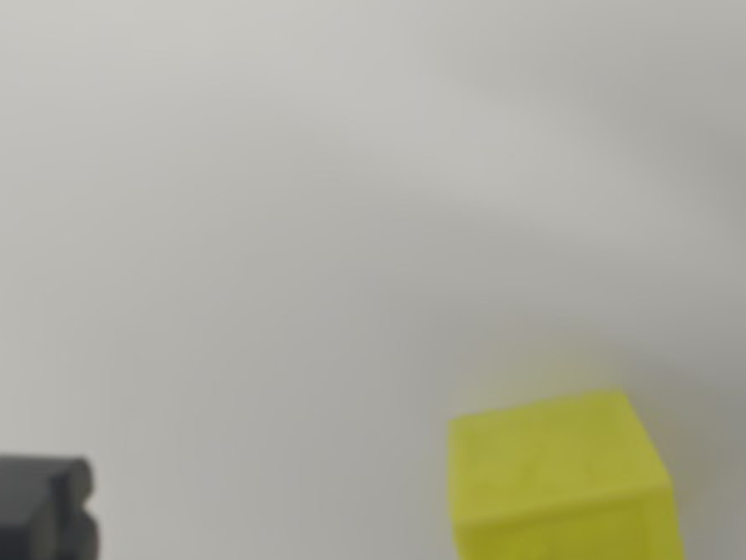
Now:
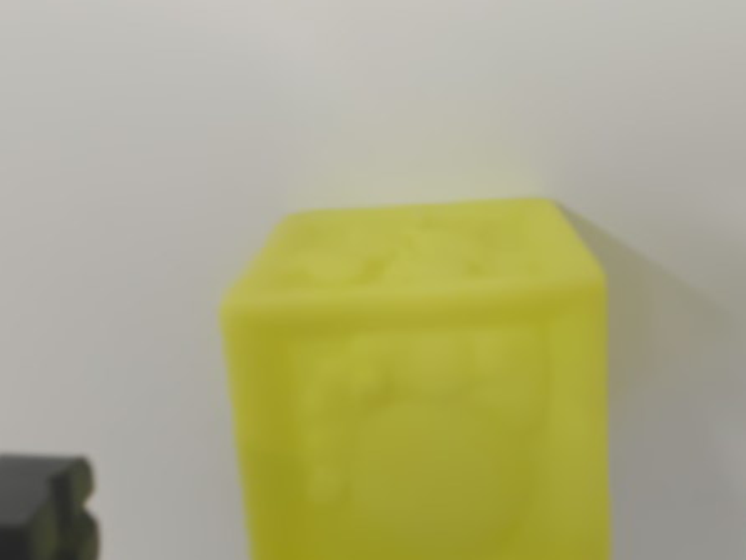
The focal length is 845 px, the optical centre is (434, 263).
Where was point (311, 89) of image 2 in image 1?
[465, 343]
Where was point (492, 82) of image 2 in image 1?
[580, 324]
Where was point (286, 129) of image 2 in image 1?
[452, 368]
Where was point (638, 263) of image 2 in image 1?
[690, 419]
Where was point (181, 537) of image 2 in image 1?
out of view
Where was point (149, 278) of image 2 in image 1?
[374, 469]
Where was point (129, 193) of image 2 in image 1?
[357, 420]
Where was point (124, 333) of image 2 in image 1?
[361, 505]
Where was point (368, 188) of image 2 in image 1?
[508, 396]
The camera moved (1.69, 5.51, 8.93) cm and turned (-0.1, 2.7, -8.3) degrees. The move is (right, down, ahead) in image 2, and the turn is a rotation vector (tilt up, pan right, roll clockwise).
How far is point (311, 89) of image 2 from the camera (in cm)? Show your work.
Same point in image 1: (465, 343)
Lens distortion: small
Without the rotation = (465, 343) rotated by (0.1, -2.7, 8.3) degrees = (414, 342)
Shift in y = 342 - 89 = 253 px
Pixels from centre = 342 - 263 = 79 px
Depth = (focal length * move down - pixels from centre * move ahead) / shift = (845 * 5.51 - 79 * 8.93) / 253 = (4655.95 - 705.47) / 253 = 3950.48 / 253 = 15.6 cm
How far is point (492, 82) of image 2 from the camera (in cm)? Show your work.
Same point in image 1: (580, 324)
Lens distortion: small
Without the rotation = (580, 324) rotated by (0.1, -2.7, 8.3) degrees = (529, 340)
Shift in y = 340 - 82 = 258 px
Pixels from centre = 340 - 263 = 77 px
Depth = (focal length * move down - pixels from centre * move ahead) / shift = (845 * 5.51 - 77 * 8.93) / 258 = (4655.95 - 687.61) / 258 = 3968.34 / 258 = 15.4 cm
